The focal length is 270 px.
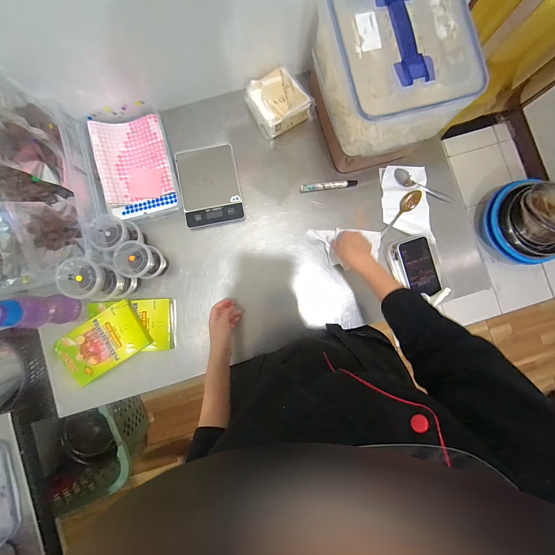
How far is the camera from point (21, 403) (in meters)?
1.067

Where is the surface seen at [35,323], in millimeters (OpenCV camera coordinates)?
(-496, 93, 543)

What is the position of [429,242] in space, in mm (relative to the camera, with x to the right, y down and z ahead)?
(367, -85, 649)

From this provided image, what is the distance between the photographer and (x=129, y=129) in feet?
2.218

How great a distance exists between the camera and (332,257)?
65.8 cm

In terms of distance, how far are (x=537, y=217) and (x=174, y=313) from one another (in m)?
1.532

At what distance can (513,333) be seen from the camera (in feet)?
4.960

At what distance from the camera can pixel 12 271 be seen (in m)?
0.463

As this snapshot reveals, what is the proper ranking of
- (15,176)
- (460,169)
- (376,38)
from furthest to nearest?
(460,169), (15,176), (376,38)

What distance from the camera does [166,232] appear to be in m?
0.677

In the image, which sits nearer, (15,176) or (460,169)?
(15,176)

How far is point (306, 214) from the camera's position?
0.682 m

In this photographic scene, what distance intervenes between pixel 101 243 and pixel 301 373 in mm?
501

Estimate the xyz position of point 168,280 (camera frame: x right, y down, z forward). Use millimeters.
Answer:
(-280, 6, 679)

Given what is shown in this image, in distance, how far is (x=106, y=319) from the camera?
1.997ft

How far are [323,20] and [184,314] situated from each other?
2.171 feet

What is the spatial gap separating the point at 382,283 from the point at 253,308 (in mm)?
320

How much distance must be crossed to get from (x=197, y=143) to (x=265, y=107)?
0.627ft

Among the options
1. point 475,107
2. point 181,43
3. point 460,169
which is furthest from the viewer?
point 460,169

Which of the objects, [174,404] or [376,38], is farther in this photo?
[174,404]

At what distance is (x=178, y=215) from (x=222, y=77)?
1.247 ft

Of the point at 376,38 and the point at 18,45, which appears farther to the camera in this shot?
the point at 18,45

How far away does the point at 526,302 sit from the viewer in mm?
1480
